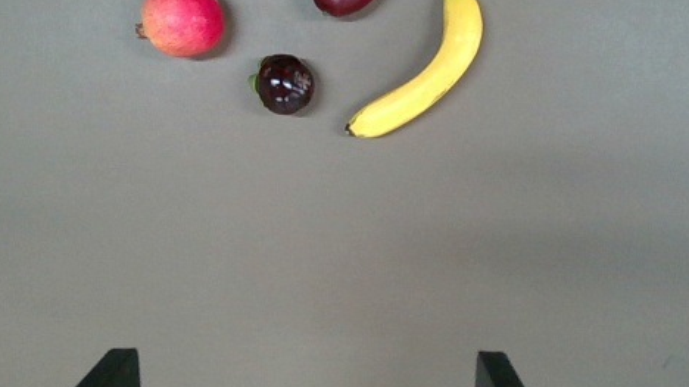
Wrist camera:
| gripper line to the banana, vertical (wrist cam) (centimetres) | up by 8.5 |
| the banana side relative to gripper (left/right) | right |
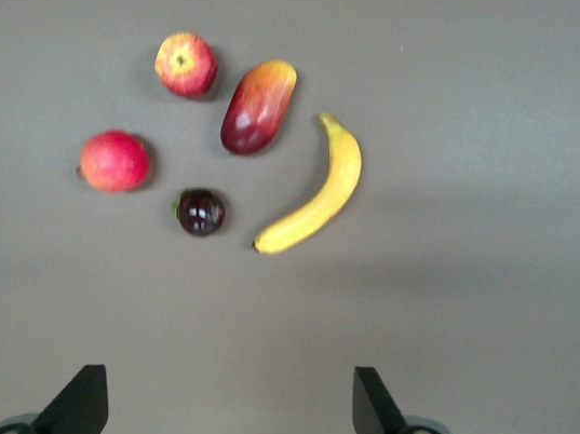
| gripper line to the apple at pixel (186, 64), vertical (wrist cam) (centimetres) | up by 22.0 |
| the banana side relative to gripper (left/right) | right |
